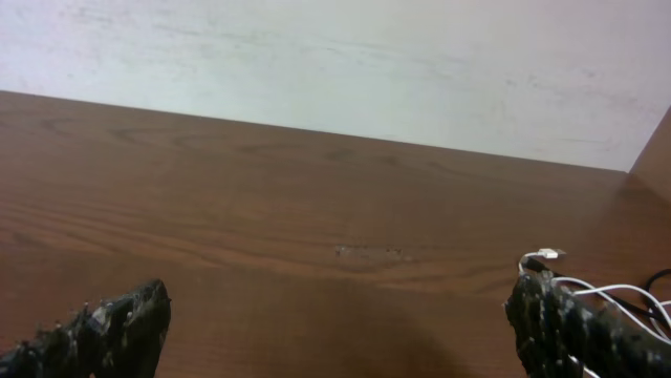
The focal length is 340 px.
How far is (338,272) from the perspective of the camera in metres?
0.330

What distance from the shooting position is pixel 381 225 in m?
0.403

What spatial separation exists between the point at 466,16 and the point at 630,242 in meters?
0.386

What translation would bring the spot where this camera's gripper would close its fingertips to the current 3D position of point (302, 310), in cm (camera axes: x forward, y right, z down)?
(19.4, -2.5, 6.9)

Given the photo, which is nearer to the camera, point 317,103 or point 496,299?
point 496,299

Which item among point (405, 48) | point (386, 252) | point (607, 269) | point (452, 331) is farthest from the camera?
point (405, 48)

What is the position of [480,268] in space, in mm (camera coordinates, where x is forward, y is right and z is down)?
(360, 157, 86)

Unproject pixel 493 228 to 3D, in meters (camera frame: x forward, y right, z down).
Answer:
(0.426, 0.202, 0.051)

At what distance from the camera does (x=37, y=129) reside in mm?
491

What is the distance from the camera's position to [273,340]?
261 mm

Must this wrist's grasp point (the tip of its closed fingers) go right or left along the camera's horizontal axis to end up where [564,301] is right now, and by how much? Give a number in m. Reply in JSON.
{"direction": "right", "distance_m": 0.055}

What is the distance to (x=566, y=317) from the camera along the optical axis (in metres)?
0.076

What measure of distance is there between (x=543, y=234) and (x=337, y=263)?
276 millimetres

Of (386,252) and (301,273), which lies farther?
(386,252)

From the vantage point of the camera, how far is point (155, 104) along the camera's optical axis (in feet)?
1.954

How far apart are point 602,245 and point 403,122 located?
0.335 m

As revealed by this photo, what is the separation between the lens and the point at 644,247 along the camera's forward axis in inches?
17.06

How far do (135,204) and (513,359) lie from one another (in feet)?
1.313

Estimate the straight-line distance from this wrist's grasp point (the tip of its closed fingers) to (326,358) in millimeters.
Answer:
185

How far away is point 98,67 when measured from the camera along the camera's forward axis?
1.855 ft

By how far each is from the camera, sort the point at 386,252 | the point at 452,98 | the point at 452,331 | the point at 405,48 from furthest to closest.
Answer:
1. the point at 452,98
2. the point at 405,48
3. the point at 386,252
4. the point at 452,331

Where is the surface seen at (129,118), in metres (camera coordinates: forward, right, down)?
(0.564, -0.339, -0.116)

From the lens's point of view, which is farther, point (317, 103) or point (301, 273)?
point (317, 103)

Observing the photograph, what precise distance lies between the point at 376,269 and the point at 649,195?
1.780 feet

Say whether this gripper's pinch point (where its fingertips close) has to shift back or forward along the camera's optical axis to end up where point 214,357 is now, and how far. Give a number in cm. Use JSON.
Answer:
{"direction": "forward", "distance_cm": 14.9}

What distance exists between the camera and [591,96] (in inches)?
22.41

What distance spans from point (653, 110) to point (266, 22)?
66.6cm
